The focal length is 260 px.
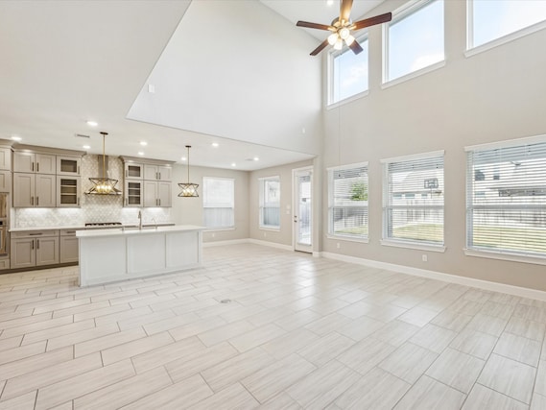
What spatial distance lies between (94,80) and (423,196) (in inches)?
212

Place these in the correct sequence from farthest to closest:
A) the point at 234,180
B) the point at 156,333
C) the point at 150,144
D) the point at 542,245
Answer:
the point at 234,180 → the point at 150,144 → the point at 542,245 → the point at 156,333

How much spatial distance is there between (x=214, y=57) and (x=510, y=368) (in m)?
5.87

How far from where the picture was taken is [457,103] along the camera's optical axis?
177 inches

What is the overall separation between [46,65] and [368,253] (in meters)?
5.91

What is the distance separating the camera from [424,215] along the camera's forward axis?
16.2ft

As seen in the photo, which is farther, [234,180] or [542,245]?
[234,180]

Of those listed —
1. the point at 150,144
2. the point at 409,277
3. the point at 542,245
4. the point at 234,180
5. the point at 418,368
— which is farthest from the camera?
the point at 234,180

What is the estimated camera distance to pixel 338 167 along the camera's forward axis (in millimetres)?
6444

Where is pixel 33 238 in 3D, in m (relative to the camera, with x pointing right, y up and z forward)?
(-4.97, -0.70, 5.45)

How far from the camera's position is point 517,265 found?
12.6 feet

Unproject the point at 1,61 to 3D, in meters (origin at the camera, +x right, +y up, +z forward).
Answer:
(-2.56, 1.35, 2.48)

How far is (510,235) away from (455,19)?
381cm

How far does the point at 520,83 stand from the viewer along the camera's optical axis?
3841mm

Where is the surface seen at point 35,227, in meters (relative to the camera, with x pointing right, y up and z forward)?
(-5.33, -0.50, 5.91)

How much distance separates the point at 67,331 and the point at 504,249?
594cm

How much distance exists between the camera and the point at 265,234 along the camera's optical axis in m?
8.87

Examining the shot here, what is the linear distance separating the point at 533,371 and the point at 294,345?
1.96m

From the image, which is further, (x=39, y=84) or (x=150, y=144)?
(x=150, y=144)

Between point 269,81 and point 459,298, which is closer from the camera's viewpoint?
point 459,298

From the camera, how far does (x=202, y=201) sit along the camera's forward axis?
28.1 feet

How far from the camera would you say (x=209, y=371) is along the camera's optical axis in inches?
83.6

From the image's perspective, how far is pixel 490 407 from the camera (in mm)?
1734
